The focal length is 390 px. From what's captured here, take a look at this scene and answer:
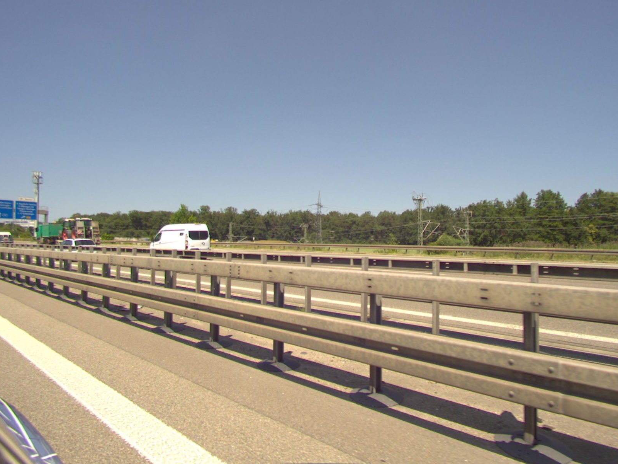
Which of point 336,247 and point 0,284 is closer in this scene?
point 0,284

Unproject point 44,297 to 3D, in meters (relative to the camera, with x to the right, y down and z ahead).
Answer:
(-6.75, 1.63, 10.14)

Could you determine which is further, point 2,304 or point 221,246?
point 221,246

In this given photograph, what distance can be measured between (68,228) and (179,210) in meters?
16.0

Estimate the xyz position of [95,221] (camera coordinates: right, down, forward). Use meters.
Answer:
(-25.63, -1.21, 47.51)

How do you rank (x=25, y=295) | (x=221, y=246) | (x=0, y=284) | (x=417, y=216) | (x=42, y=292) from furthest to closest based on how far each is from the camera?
(x=417, y=216) → (x=221, y=246) → (x=0, y=284) → (x=42, y=292) → (x=25, y=295)

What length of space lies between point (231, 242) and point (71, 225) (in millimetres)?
36918

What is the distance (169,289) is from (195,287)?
3.04 feet

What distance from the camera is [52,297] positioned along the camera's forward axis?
1021 cm

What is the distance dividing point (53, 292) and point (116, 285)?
2.39 m

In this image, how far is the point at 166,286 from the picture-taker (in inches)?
503

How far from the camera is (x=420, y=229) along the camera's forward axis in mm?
56613

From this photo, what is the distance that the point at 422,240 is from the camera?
186 ft

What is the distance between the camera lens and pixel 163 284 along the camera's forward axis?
1346cm

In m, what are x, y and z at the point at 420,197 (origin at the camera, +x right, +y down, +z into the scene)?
(16.66, -4.92, 56.68)

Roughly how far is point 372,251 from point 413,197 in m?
28.1

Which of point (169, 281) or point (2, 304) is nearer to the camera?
point (2, 304)

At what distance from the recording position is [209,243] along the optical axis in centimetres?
2232

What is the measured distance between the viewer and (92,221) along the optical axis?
47.3 metres

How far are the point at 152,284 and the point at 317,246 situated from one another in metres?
23.1

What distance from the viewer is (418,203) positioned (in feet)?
187

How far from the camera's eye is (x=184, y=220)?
62.4m

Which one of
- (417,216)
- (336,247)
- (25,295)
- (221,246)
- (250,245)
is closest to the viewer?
(25,295)
